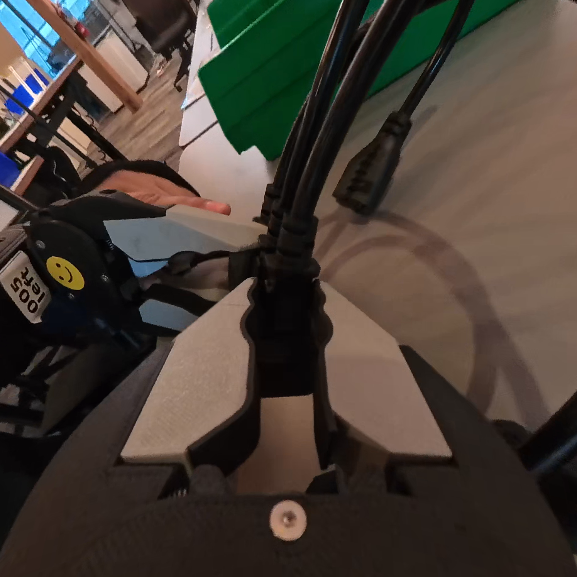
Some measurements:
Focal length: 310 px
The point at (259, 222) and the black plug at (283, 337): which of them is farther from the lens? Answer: The point at (259, 222).
